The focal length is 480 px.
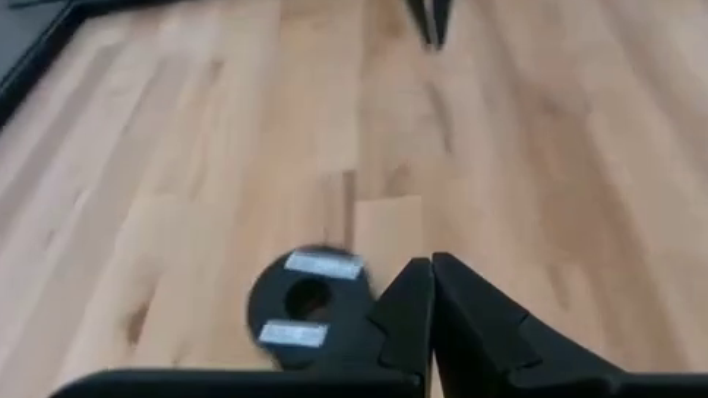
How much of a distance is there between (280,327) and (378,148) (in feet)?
0.557

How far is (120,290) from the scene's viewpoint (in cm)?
34.2

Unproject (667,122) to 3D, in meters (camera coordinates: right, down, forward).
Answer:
(0.229, -0.056, 0.326)

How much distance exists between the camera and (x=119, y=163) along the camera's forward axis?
430 millimetres

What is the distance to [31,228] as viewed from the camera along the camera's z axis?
0.401 meters

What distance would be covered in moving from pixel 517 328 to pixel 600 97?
348 millimetres

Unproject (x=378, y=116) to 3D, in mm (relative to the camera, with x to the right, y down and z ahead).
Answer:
(21, -69, 397)

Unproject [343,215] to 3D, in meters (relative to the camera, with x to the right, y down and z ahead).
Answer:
(-0.007, 0.012, 0.339)

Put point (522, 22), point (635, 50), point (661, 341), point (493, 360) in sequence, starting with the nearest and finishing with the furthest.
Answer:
point (493, 360), point (661, 341), point (635, 50), point (522, 22)

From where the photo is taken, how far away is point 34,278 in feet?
1.204

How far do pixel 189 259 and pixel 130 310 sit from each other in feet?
0.159

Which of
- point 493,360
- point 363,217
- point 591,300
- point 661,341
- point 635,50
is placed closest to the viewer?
point 493,360

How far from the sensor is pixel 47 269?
0.369 metres

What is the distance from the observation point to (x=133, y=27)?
0.589 meters

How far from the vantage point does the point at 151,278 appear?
0.342 m

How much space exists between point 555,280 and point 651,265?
0.187 ft

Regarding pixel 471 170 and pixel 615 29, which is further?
pixel 615 29

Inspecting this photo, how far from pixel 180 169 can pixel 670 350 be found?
37.1 centimetres

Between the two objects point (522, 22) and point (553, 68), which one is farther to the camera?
point (522, 22)

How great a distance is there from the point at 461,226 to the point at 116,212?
0.272 metres

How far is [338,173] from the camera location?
36.6cm

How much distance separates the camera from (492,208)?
0.315m

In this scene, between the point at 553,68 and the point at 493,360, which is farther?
the point at 553,68
